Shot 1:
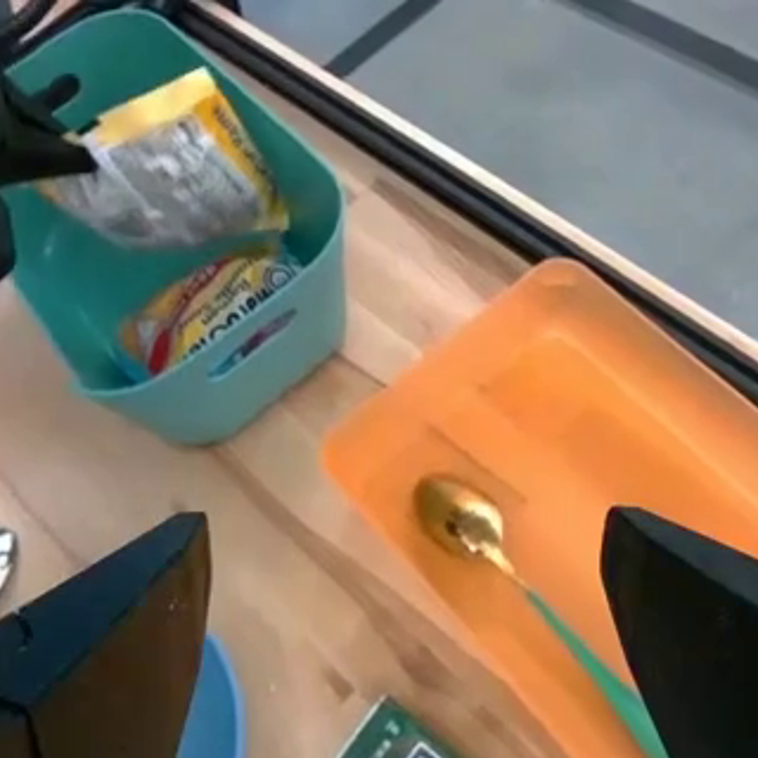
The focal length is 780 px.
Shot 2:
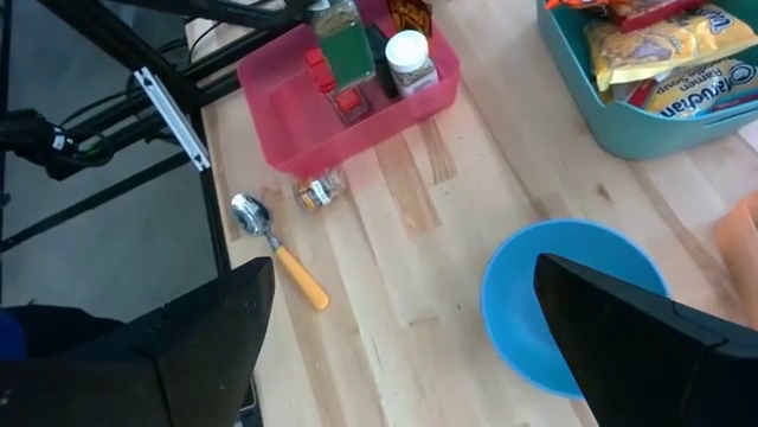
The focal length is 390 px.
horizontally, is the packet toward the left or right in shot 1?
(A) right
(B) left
(B) left
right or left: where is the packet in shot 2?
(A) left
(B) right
(B) right
